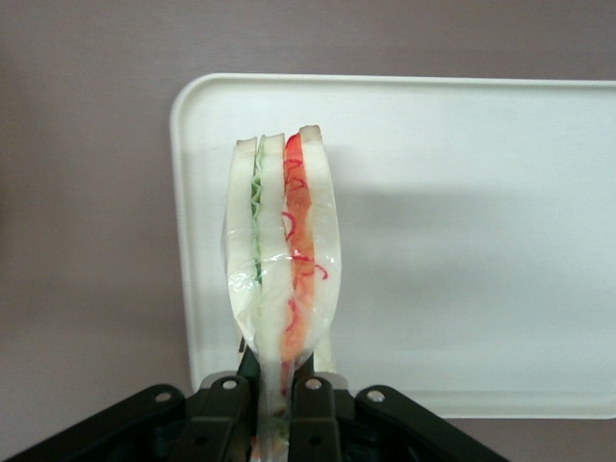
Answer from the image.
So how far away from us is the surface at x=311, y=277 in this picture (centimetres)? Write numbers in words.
thirteen centimetres

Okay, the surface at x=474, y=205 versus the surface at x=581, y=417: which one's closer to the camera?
the surface at x=474, y=205

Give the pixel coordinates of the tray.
x=434, y=241

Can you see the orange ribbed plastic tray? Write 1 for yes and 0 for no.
0

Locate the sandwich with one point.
x=281, y=255

